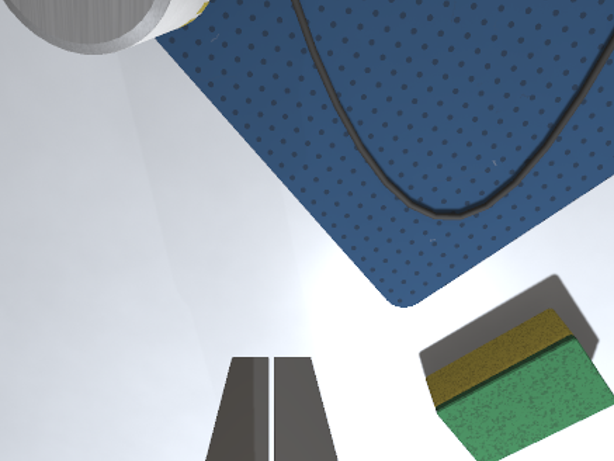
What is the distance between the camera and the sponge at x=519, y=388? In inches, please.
14.4in
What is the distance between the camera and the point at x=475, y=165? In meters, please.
0.345m
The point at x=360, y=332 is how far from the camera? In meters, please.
0.392m
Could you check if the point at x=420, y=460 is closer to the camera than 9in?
no
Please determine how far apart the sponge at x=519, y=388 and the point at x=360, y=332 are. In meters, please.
0.109m
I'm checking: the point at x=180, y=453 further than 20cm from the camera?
yes
